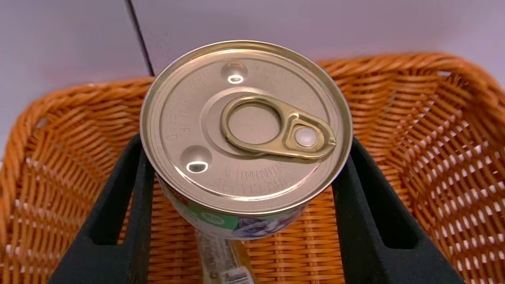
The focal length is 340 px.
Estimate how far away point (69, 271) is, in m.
0.076
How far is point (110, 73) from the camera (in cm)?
22.5
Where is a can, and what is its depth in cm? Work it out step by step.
Pixel: (245, 118)
Opposite edges: (170, 64), (310, 199)
Apparent size = √((310 − 170)² + (199 − 64)²) = 194 px
Real size ≈ 6.3 cm
Depth = focal length × real size / apparent size = 340 × 6.3 / 194 = 11.0 cm
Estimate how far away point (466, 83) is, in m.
0.208
